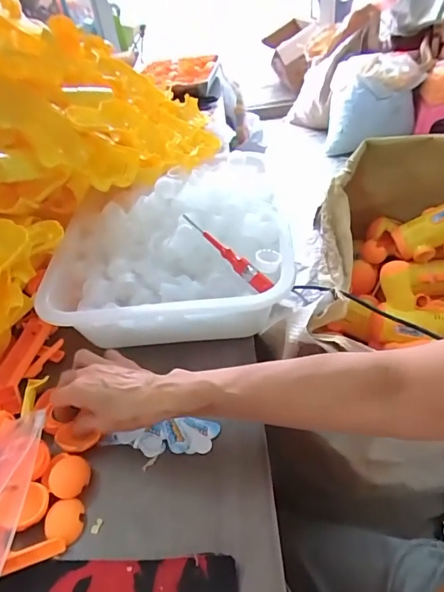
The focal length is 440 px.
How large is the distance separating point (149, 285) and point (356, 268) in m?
0.383

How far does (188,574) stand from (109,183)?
0.466m

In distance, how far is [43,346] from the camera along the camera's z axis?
56.6 cm

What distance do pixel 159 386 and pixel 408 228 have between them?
20.70 inches

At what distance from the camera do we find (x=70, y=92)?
2.257ft

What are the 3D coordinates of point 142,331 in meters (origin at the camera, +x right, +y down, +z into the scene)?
(-0.092, 0.041, 0.514)

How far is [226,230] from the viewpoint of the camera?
547 millimetres

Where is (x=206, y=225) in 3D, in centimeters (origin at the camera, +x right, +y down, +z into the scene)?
(-1.9, -8.6, 54.4)

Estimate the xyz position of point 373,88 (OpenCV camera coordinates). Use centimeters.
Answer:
(85.9, -118.1, 251.2)

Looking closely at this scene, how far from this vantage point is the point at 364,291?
2.448ft

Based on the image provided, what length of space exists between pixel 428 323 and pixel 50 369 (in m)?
0.520

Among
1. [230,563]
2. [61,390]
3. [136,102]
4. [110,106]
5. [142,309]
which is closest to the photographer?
[230,563]

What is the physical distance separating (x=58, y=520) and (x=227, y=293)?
11.01 inches

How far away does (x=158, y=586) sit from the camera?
1.127 ft

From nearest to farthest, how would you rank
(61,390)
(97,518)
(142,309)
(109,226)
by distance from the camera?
(97,518), (61,390), (142,309), (109,226)

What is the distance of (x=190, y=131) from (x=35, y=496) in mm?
585

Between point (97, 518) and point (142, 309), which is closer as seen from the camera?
point (97, 518)

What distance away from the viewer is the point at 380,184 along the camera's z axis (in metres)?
0.739

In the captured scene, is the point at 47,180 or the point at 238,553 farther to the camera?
the point at 47,180

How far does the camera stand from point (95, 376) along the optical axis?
1.375 ft

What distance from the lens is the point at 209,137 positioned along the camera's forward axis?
0.748 metres

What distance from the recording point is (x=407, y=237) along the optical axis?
730 mm
